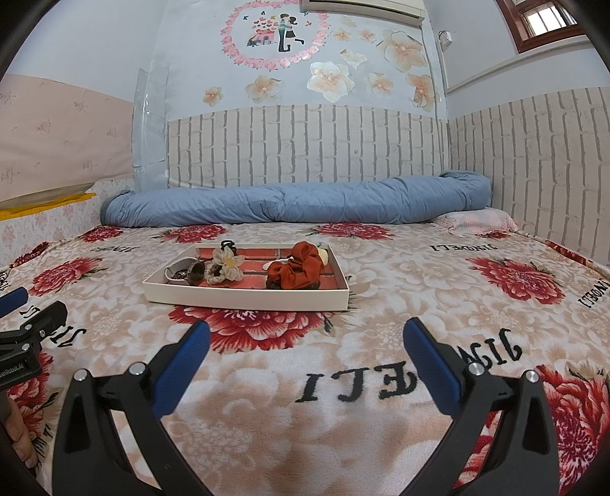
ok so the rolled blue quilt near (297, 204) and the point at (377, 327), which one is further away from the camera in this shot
The rolled blue quilt near (297, 204).
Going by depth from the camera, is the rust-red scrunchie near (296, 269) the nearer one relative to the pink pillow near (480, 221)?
Yes.
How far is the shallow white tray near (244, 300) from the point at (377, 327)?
0.189 m.
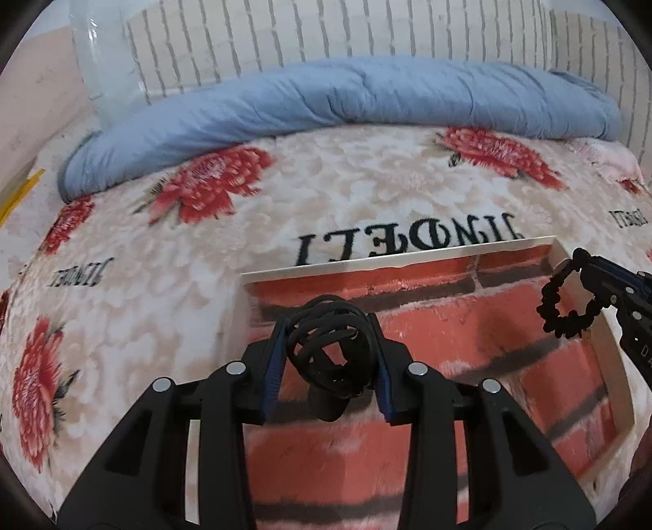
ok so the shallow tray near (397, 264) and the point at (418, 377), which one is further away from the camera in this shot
The shallow tray near (397, 264).
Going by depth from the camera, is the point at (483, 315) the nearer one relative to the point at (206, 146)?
Yes.
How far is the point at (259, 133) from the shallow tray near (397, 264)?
0.445 m.
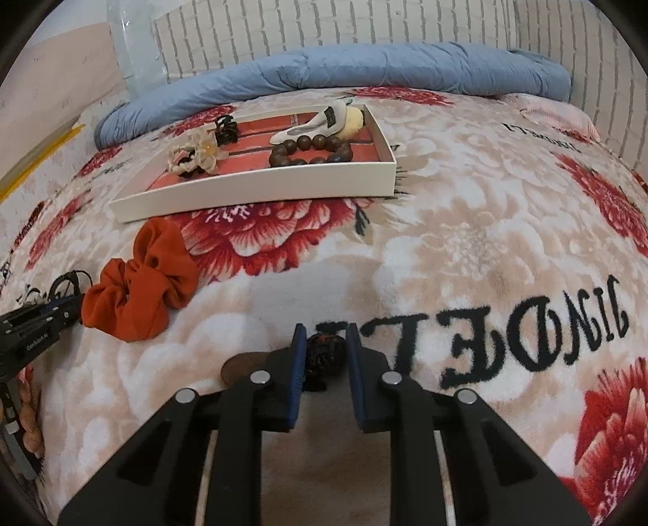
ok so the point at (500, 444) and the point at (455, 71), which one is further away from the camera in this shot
The point at (455, 71).
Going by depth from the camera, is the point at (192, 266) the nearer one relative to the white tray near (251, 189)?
Yes.
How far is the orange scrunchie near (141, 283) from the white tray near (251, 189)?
0.128 m.
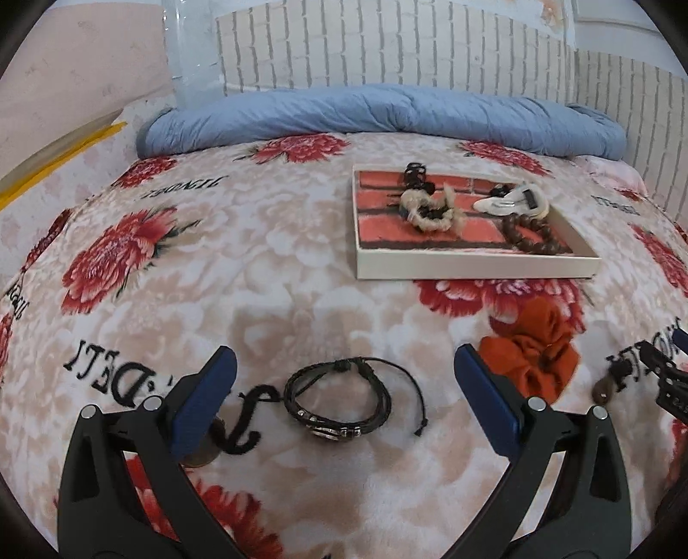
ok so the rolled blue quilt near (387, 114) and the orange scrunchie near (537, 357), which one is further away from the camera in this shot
The rolled blue quilt.
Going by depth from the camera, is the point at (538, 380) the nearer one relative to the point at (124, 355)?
Yes.
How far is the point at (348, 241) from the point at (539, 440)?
0.278 m.
